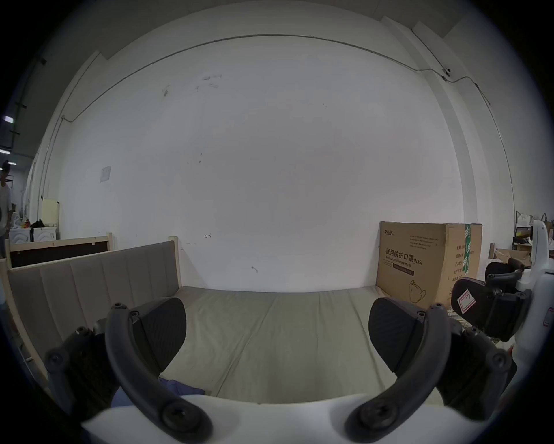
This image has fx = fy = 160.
What's the z-distance of the surface at x=361, y=98 from the camera?
(A) 41.4 in
(B) 60.1 in
(C) 28.5 in
(D) 87.2 in
A
Depth to the surface at x=317, y=278, please.
(A) 9.3 in
(B) 42.5 in
(C) 90.8 in
(D) 19.9 in
B
What is the distance between the camera and the surface at x=290, y=186?
(A) 29.0 in
(B) 42.3 in
B
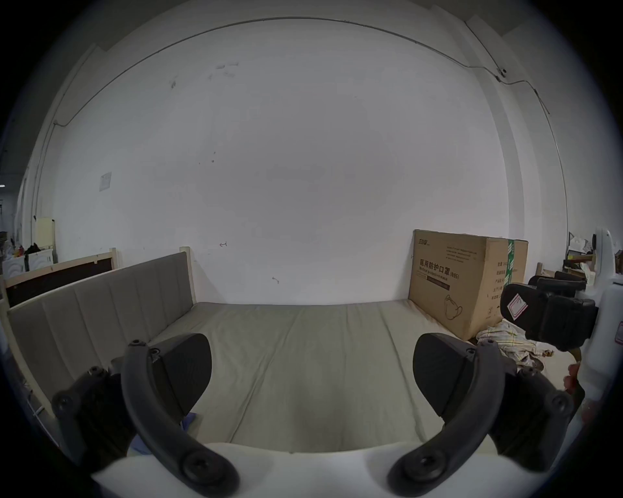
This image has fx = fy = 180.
What's the z-distance of the surface at x=454, y=170 from the camera?
(A) 123.0 in
(B) 24.6 in
(C) 42.1 in
(D) 71.9 in
C
Depth to the surface at x=418, y=106, please.
(A) 39.0 in
(B) 19.7 in
A
What is the distance between the camera and the surface at x=419, y=174?
(A) 61.0 in
(B) 42.3 in
B
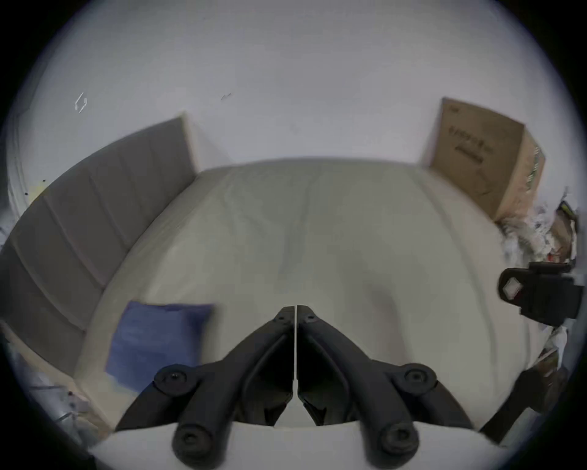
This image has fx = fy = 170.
What's the z-distance of the surface at x=310, y=266 from the camera?
(A) 6.9 in
(B) 13.9 in
B
Depth to the surface at x=215, y=352, please.
(A) 4.9 in
(B) 8.9 in
B
What is the distance between the camera and the surface at x=256, y=87?
(A) 14.4 in
(B) 25.2 in
B
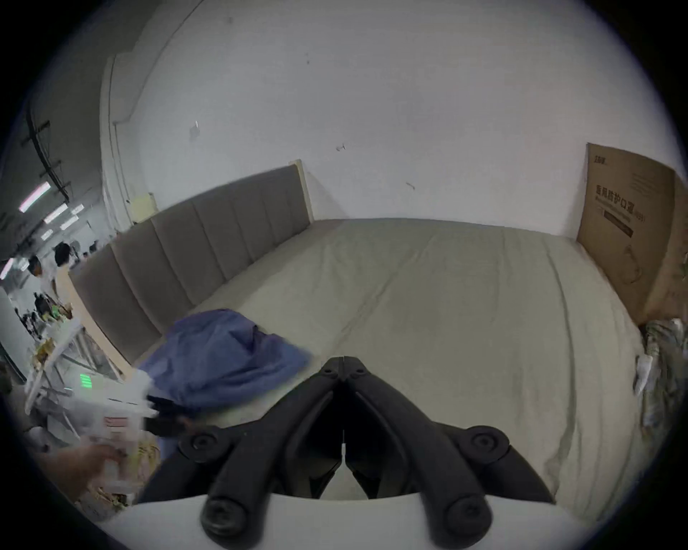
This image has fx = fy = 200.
What's the z-distance of the surface at x=362, y=193 from the camera?
(A) 25.1 in
(B) 39.0 in
B
Depth to the surface at x=242, y=244, please.
(A) 45.9 in
(B) 30.1 in
B
What is the distance between the camera and the surface at x=309, y=339?
(A) 30.4 in
(B) 4.6 in
(C) 8.6 in
(D) 16.2 in
D
